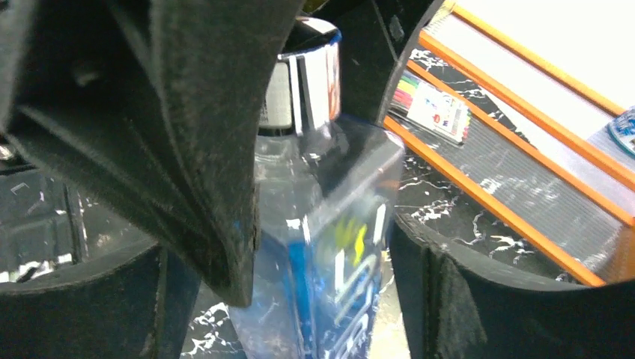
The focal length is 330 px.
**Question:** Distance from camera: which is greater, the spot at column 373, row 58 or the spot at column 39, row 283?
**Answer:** the spot at column 373, row 58

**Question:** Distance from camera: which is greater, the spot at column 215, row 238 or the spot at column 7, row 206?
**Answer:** the spot at column 7, row 206

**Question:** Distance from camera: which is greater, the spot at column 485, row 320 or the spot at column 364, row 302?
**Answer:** the spot at column 364, row 302

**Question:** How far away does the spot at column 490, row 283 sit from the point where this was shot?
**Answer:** 6.9cm

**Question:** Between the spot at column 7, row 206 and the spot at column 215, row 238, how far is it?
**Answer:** 39.0cm

